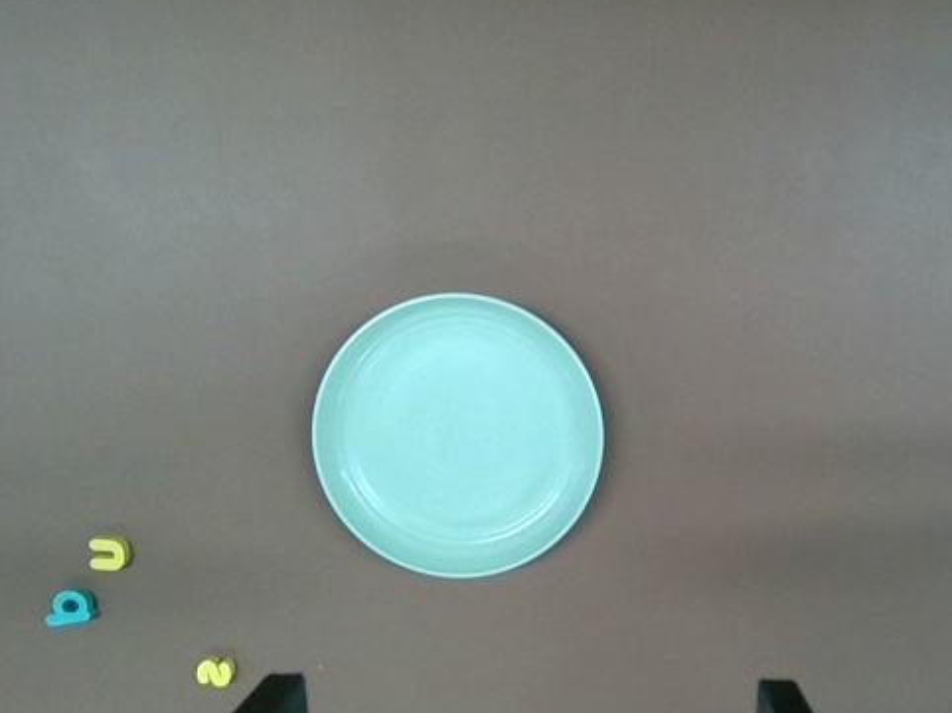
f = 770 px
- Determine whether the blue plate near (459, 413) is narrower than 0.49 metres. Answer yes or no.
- yes
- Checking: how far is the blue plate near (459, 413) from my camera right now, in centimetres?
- The depth is 54.1 centimetres.
